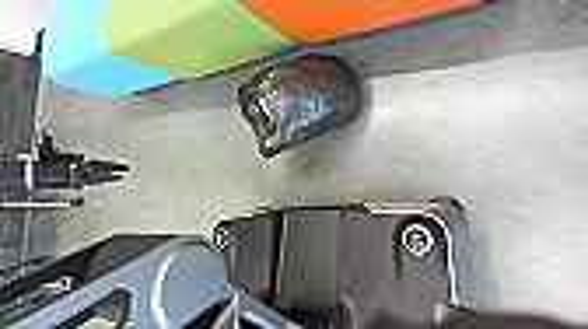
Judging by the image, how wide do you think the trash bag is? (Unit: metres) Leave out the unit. 0.218
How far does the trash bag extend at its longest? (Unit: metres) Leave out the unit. 0.358
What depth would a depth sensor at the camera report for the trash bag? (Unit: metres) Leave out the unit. 0.870
